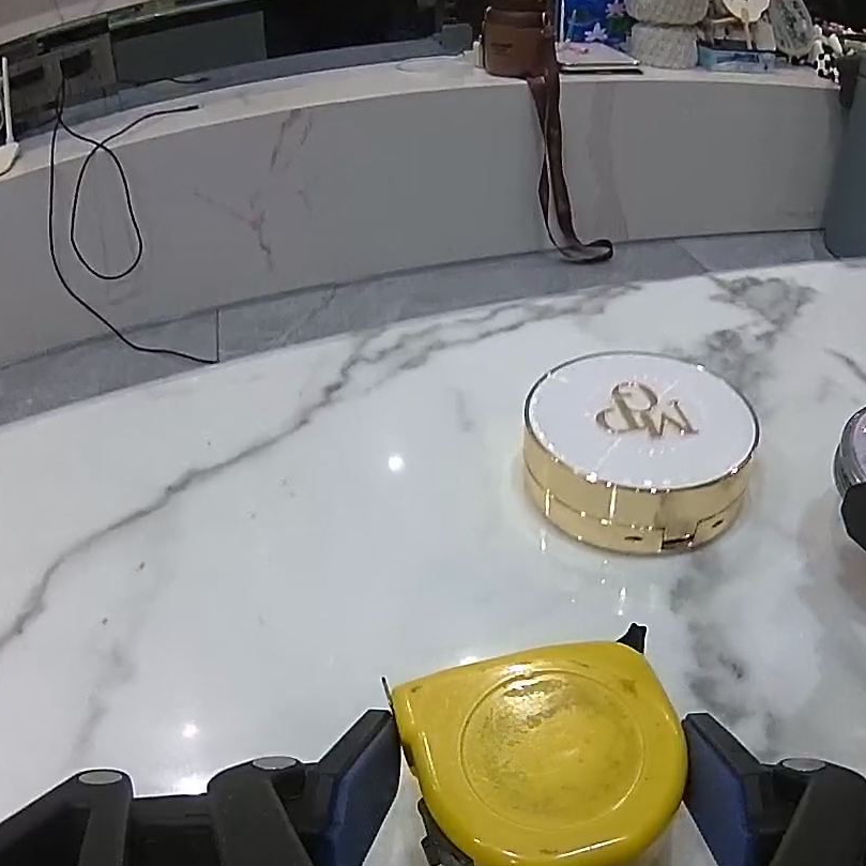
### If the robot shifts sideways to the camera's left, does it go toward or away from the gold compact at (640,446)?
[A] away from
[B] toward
A

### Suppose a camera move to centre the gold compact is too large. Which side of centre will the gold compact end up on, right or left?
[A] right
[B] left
B

